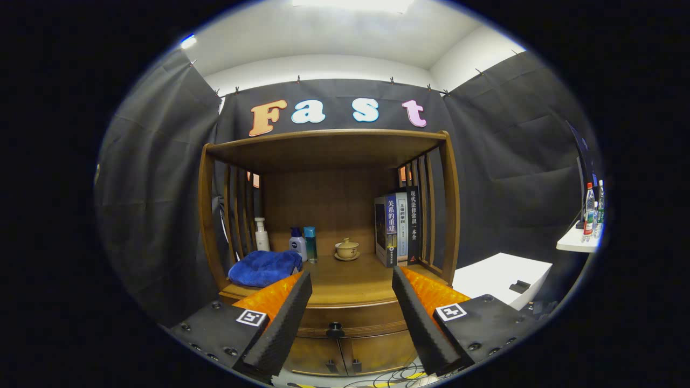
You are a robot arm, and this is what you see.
1. Guess how far the dark drawer knob at pixel (x=335, y=328) is from the lens. Reply in plain English.
Roughly 29.8cm.
2. depth of the wooden cabinet at pixel (x=450, y=215)
Reply in plain English.
34.3cm, roughly.
3. distance camera point (x=391, y=159)
Reply in plain English.
Point (x=391, y=159) sits about 55.4cm away.
4. Could you estimate how far the lidded teacup at pixel (x=347, y=249) is from the camera? Reply in plain English.
About 58.4cm from the camera.
